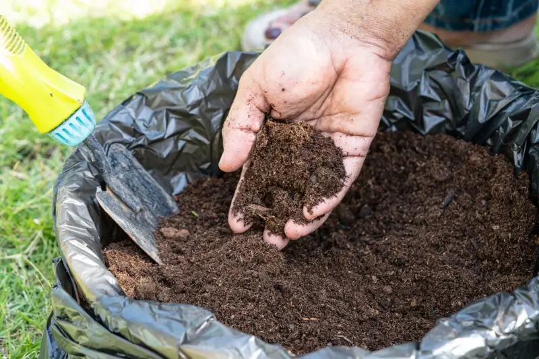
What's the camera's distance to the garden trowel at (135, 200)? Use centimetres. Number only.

58.2

